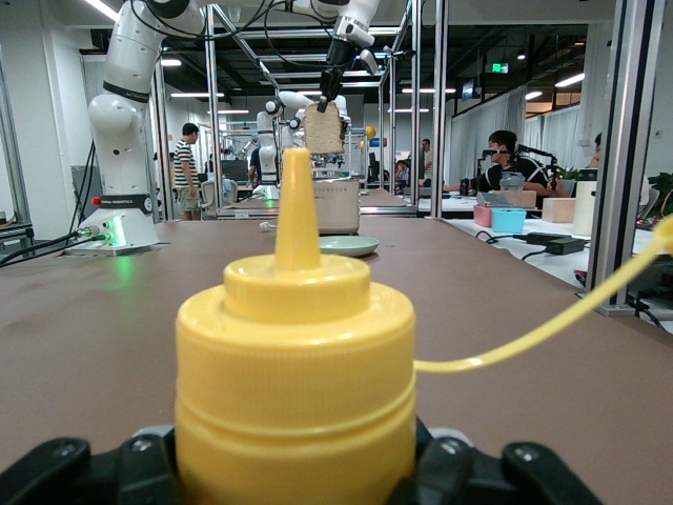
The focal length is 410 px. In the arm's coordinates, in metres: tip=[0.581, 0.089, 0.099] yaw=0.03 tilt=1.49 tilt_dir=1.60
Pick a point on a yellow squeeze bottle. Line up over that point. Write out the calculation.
Yellow squeeze bottle: at (296, 404)
Where the gripper would land: below the image
Error right in the image ≈ 0.004 m
Error up in the image ≈ -0.077 m (as if seen from straight overhead; perspective puts the point's pixel above the landing spot)
Image right, in the arm's axes = (cos(yaw), sin(yaw)) = (cos(0.03), sin(0.03)) = (1.000, 0.030)
Image up, in the arm's axes = (-sin(yaw), cos(yaw)) = (-0.030, 1.000)
Move = error right × image right + error up × image up = 0.004 × (1.000, 0.030) + (-0.077) × (-0.030, 1.000) = (0.006, -0.077) m
New position = tip + move = (0.581, 0.089) + (0.006, -0.077) = (0.587, 0.012) m
Length of the move = √(0.006² + (-0.077)²) = 0.077 m
Lined up before the move (within 0.02 m)? 0.077 ≥ 0.02, so no
